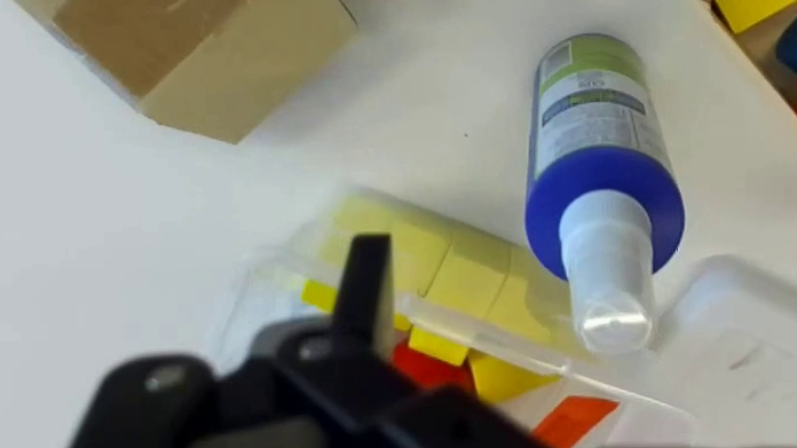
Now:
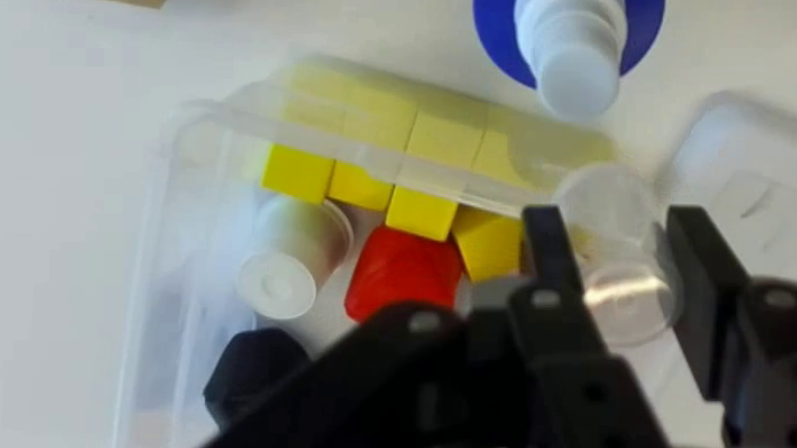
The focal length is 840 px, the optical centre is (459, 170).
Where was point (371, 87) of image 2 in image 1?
[409, 222]
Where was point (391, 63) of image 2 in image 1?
[427, 201]
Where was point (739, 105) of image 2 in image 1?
[735, 271]
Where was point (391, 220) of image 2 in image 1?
[413, 342]
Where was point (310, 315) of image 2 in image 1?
hidden
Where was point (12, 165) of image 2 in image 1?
[70, 252]
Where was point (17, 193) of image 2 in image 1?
[71, 277]
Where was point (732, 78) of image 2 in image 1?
[730, 246]
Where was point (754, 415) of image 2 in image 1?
on the gripper
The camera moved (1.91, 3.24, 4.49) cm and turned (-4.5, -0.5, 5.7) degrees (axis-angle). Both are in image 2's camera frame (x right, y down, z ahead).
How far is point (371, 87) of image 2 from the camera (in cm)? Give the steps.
In image 1: (409, 222)
Lens distortion: small
With the camera's turn undone = (409, 222) rotated by (4.5, 0.5, -5.7) degrees = (419, 160)
Disparity in y = 160 - 87 = 73 px
Pixels from centre = 160 - 170 = -10 px
Depth = (focal length * move down - pixels from centre * move ahead) / disparity = (840 * 3.24 - (-10) * 4.49) / 73 = (2721.6 - (-44.9)) / 73 = 2766.5 / 73 = 37.9 cm
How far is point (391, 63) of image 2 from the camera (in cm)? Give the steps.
In image 1: (427, 201)
Lens distortion: small
With the camera's turn undone = (427, 201) rotated by (4.5, 0.5, -5.7) degrees = (434, 138)
Disparity in y = 138 - 63 = 75 px
Pixels from centre = 138 - 170 = -32 px
Depth = (focal length * move down - pixels from centre * move ahead) / disparity = (840 * 3.24 - (-32) * 4.49) / 75 = (2721.6 - (-143.68)) / 75 = 2865.28 / 75 = 38.2 cm
